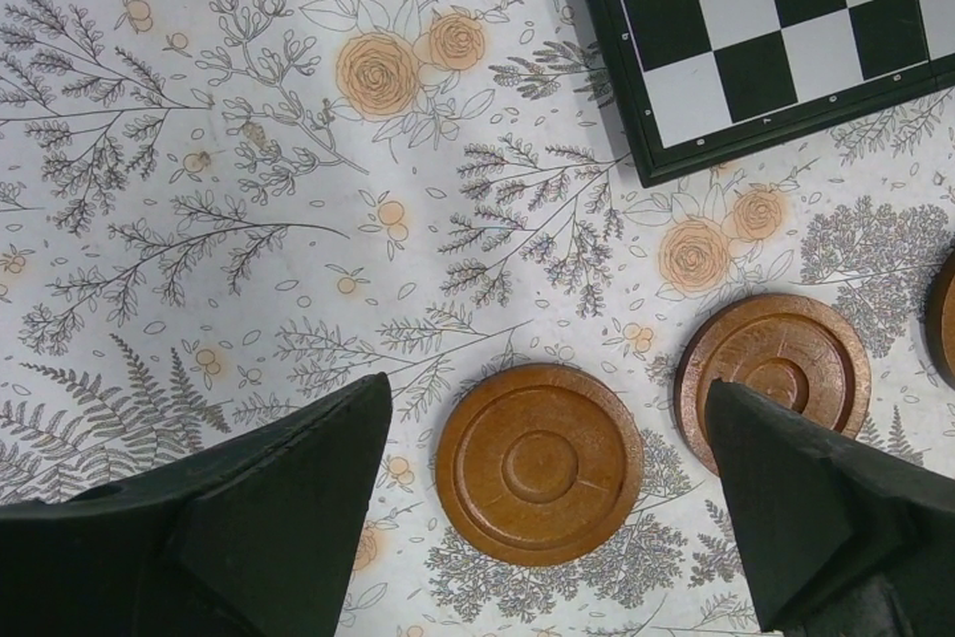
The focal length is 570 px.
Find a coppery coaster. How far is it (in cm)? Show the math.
Location: (540, 451)
Endpoints: (437, 465), (642, 465)
Span in pixels = 642 − 437 = 205 px
Real span ≈ 10.8 cm
Distance = focal length × real span ÷ span in pixels = 570 × 10.8 ÷ 205 = 30.0 cm
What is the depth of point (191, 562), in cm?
6.8
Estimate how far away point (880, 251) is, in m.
0.314
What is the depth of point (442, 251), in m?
0.287
